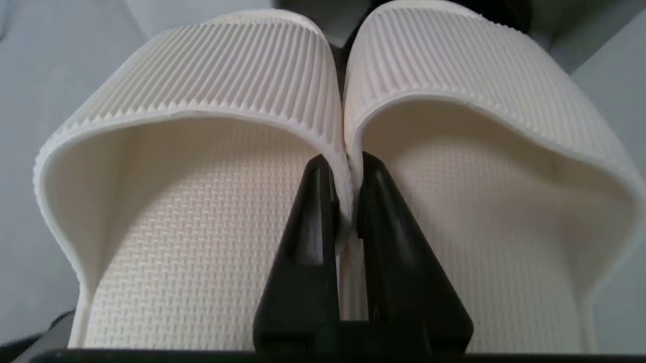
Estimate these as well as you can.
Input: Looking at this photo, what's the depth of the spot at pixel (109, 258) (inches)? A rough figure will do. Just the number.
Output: 7
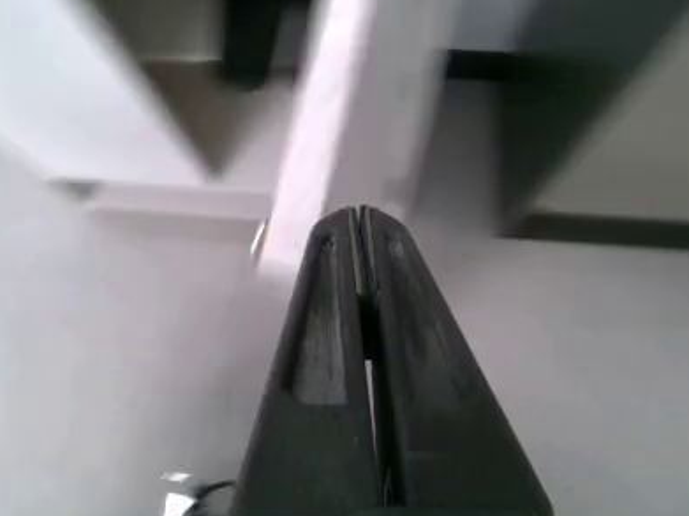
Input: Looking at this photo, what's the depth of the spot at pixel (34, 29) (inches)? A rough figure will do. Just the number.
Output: 20
